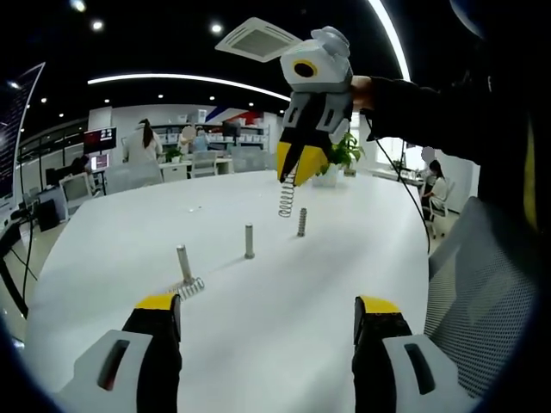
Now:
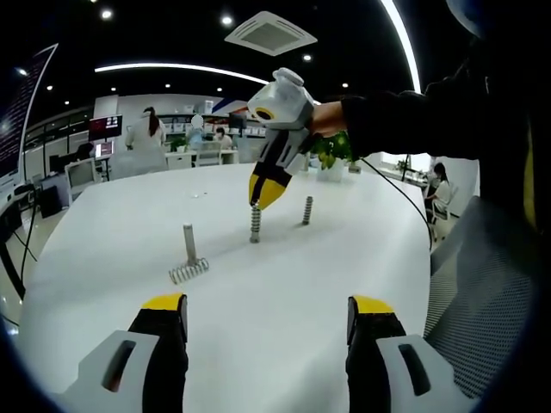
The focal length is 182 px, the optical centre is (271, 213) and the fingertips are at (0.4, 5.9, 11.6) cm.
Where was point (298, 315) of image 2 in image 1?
[295, 328]
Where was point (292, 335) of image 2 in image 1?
[290, 348]
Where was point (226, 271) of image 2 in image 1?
[223, 288]
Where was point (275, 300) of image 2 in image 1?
[271, 316]
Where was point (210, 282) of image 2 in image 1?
[206, 301]
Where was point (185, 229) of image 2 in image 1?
[178, 251]
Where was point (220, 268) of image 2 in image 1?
[216, 286]
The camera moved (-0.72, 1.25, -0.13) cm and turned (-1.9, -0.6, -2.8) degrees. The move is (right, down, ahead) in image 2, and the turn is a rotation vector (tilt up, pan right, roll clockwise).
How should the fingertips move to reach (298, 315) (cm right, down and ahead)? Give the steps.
Match in image 1: (295, 328)
Lens distortion: too large to triangulate
Depth: about 16.2 cm
Right of the camera: about 2.7 cm
Down from the camera: about 10.2 cm
From the fingertips = (right, down, depth) - fingertips = (2.7, 10.2, 16.2) - (0.4, 5.9, 11.6) = (2.3, 4.3, 4.6) cm
Between the fingers? no
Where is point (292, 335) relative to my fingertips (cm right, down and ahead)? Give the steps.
Match in image 1: (290, 348)
Lens distortion: too large to triangulate
Depth: about 13.9 cm
Right of the camera: about 1.9 cm
Down from the camera: about 11.1 cm
From the fingertips = (right, down, depth) - fingertips = (1.9, 11.1, 13.9) - (0.4, 5.9, 11.6) = (1.5, 5.2, 2.3) cm
Between the fingers? no
